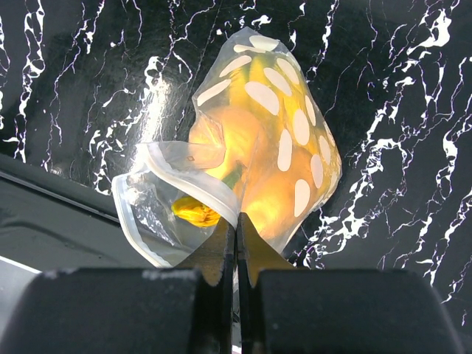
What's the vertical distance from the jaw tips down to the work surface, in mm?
Around 239 mm.
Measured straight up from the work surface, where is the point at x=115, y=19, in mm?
Around 0 mm.
